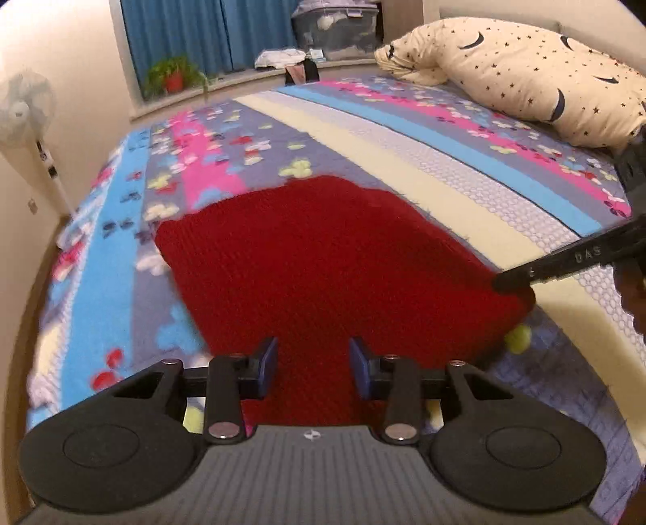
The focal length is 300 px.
Query: Could you check if the spot at <244, 181> is closer to the camera than 25 cm?
Result: no
Query: what depth is the spot at <445, 110> at
Round it.
Result: 88 cm
Query: Can you tell how far the spot at <315, 129> is from the camera? Round it.
Result: 75 cm
Query: Quick sanity check: the spot at <159, 284> more than 50 cm out from the camera?
Result: no
Query: The spot at <445, 110> to the spot at <170, 175>, how far? Round it.
Result: 91 cm
Query: For this image, determine the depth of the spot at <170, 175>. Round it.
Result: 64 cm
Query: Say how far the spot at <315, 129> is from the spot at <244, 181>. Round it.
Result: 32 cm
Query: Give me the range from the camera to the spot at <476, 145>. Round it.
Result: 62 cm
